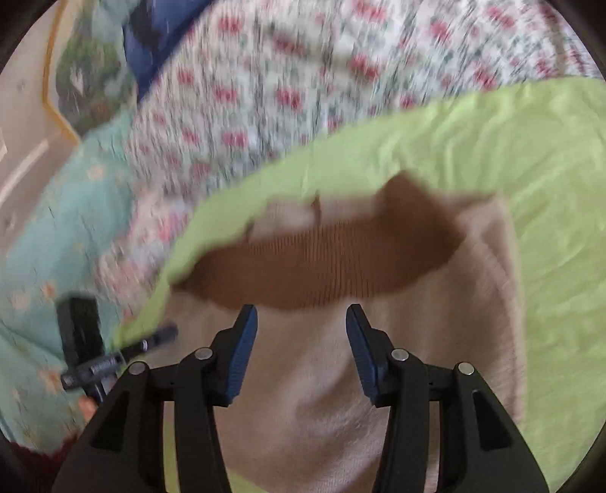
can see the floral bedspread	YES
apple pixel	not visible
the point at <285, 350> camera depth	7 in
